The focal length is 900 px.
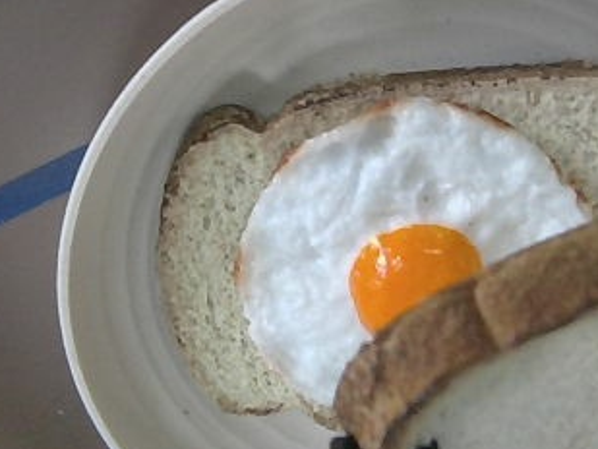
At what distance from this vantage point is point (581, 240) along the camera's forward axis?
14.8 centimetres

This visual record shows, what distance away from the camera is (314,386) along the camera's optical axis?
24.6cm

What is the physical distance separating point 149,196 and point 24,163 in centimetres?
4.0

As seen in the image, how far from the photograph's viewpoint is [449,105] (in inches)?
8.38

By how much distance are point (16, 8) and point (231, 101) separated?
60 mm

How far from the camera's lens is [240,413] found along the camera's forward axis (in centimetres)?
26.0

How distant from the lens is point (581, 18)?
0.685ft

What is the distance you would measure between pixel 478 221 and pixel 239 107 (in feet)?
0.22

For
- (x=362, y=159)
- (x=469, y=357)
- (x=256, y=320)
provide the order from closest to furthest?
(x=469, y=357)
(x=362, y=159)
(x=256, y=320)

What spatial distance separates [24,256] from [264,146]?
8.4cm

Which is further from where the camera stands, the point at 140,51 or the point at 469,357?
the point at 140,51

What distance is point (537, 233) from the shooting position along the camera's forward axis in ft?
0.73

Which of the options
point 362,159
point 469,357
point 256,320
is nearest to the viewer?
point 469,357

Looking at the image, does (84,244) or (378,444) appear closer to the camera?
(378,444)

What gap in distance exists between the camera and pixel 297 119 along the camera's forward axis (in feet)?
0.72

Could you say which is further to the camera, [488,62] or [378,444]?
[488,62]

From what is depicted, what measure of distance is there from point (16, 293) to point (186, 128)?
0.08m

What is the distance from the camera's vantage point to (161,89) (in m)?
0.21

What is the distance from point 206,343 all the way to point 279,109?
0.07 m

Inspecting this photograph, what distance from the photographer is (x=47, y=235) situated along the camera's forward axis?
25.6 centimetres

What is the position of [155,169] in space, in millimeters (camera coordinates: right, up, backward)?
(-37, 14, -231)

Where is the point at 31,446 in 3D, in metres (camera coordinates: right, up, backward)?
(-0.084, -0.069, -0.289)

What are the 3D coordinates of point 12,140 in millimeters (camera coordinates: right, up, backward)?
(-77, 23, -244)
